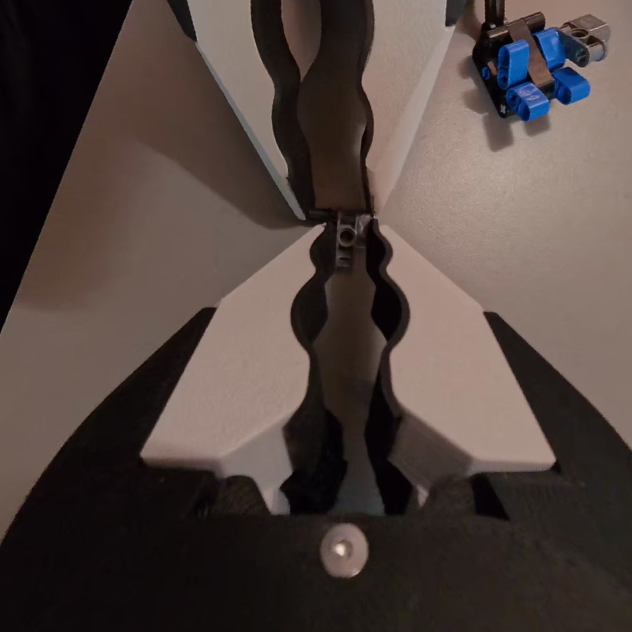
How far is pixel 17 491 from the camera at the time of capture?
156 mm

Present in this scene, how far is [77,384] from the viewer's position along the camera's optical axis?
0.156 metres

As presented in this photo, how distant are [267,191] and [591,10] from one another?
15.6 cm

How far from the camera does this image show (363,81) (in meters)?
0.104

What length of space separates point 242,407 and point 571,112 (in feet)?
0.558

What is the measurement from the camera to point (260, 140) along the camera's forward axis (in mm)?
123

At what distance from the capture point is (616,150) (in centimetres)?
15.0

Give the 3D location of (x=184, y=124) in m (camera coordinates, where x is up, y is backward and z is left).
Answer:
(0.075, -0.155, 0.050)

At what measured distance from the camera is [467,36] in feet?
0.495

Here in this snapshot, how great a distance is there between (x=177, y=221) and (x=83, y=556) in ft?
0.390

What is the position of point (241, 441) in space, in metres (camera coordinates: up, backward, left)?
(-0.019, -0.070, 0.011)

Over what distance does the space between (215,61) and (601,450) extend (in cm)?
12.7

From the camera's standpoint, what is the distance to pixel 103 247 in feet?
0.511

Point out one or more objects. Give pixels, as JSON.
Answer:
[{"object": "small dark grey connector", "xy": [345, 242]}]

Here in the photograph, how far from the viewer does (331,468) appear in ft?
0.506
